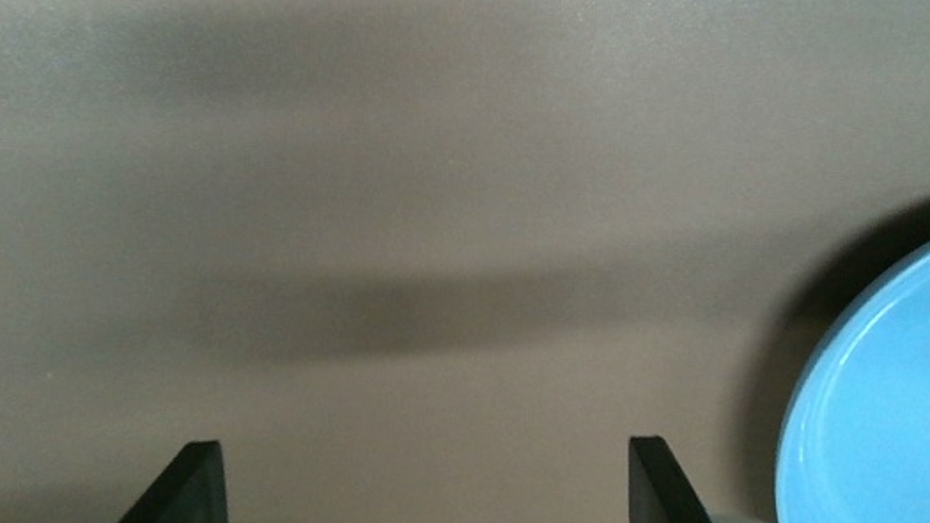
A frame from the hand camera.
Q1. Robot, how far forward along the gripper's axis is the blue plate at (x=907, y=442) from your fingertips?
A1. 3.5 in

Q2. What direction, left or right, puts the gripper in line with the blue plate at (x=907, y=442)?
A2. right

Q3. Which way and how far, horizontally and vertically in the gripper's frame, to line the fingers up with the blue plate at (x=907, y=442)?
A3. right 7.0 in / down 1.7 in

